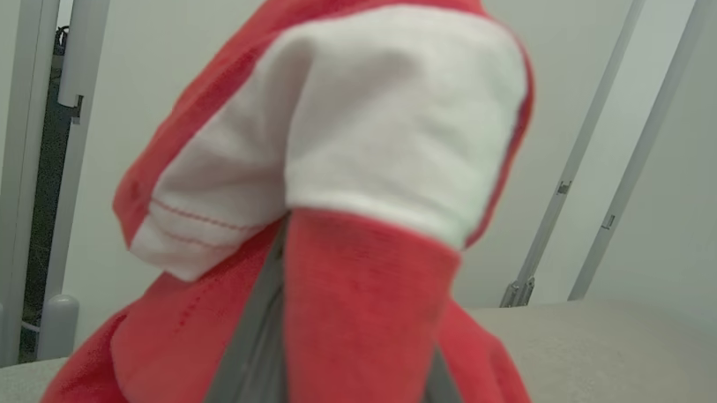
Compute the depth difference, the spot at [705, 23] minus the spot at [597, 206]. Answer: -23.1 cm
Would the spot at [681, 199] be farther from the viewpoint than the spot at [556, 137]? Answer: no
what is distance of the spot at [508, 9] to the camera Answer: 74.6 cm
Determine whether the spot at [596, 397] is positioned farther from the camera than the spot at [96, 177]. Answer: no
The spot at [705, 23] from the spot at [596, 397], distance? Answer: 81.1 cm
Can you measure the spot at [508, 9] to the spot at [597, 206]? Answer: 56.4 cm
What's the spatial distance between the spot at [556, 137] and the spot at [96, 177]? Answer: 93.8 cm
